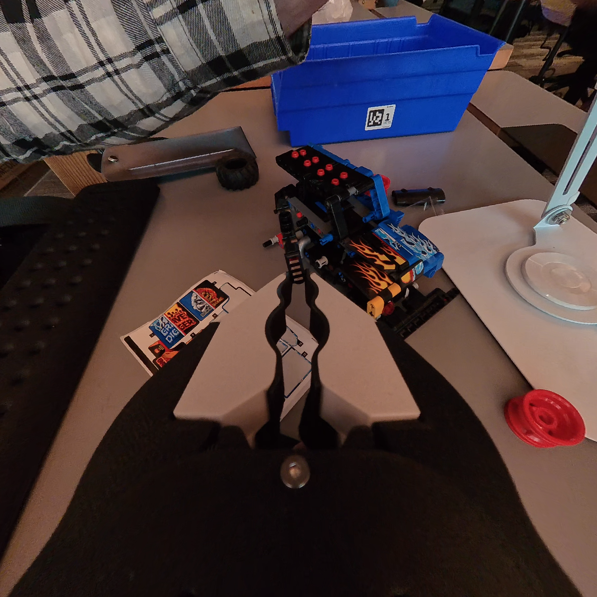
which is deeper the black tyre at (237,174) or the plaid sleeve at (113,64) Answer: The black tyre.
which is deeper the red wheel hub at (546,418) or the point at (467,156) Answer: The point at (467,156).
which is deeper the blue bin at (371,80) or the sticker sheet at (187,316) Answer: The blue bin.
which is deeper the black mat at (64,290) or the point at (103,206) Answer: The point at (103,206).
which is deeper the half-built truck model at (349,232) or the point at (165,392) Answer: The half-built truck model at (349,232).
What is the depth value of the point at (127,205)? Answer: 29.2 cm.
